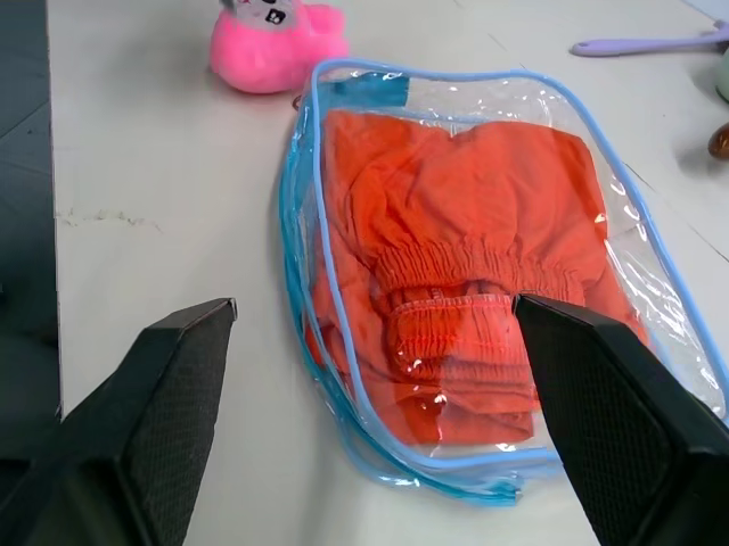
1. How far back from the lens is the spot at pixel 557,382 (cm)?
8.4 cm
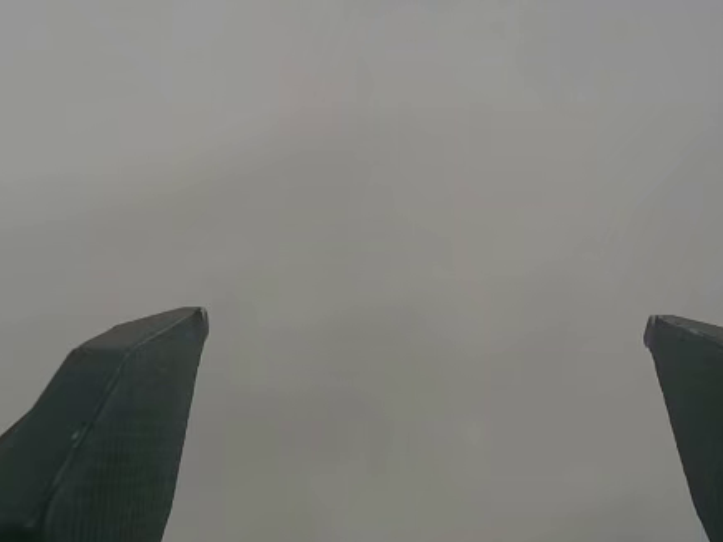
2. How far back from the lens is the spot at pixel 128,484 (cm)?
7.0 cm
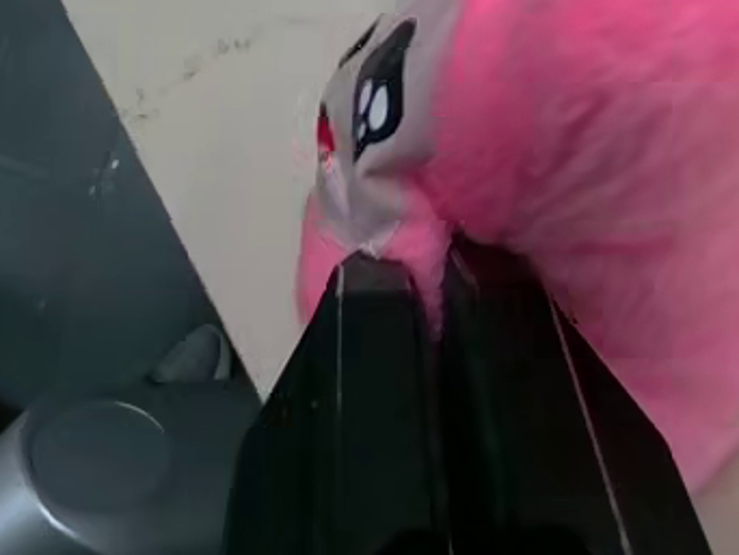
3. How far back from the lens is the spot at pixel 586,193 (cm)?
7.3 cm
